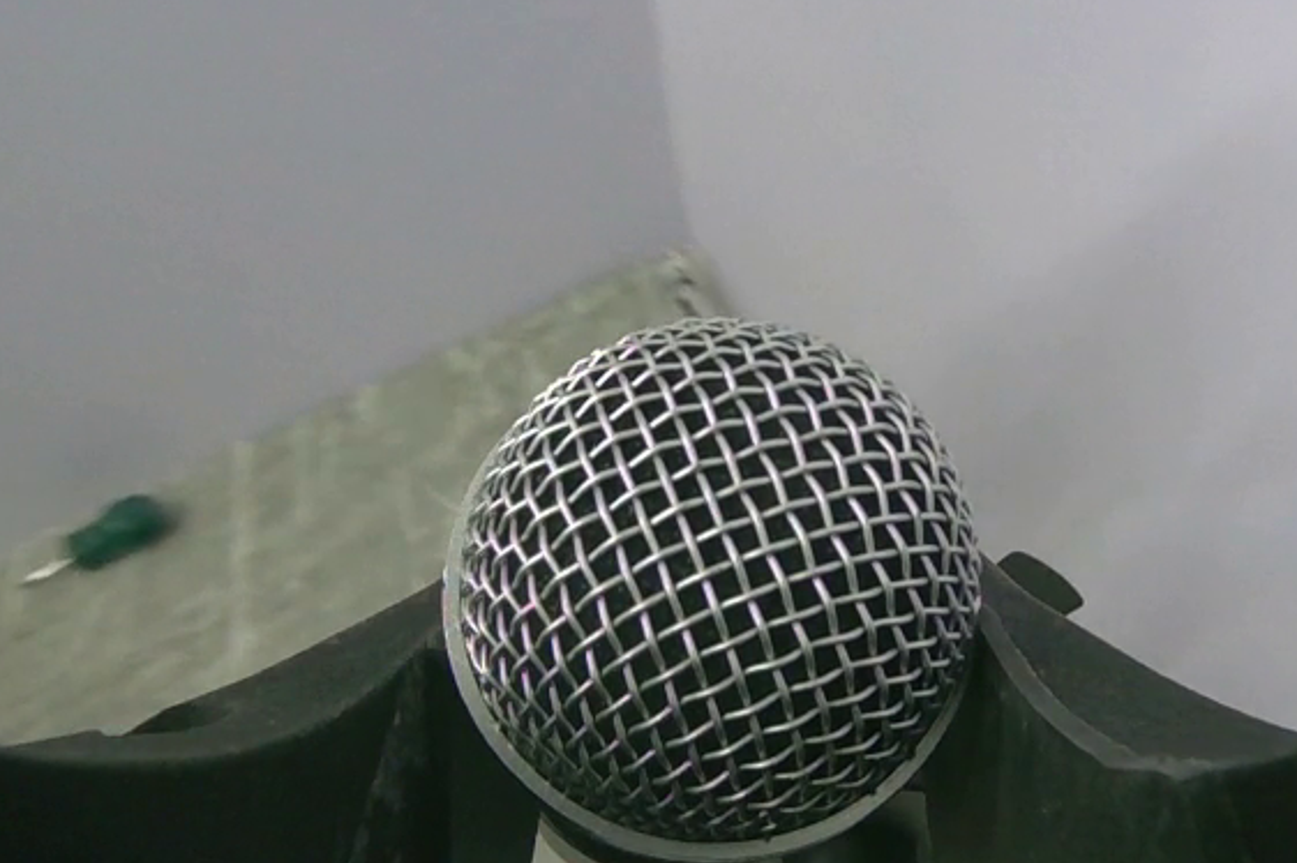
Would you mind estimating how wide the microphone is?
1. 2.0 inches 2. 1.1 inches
1
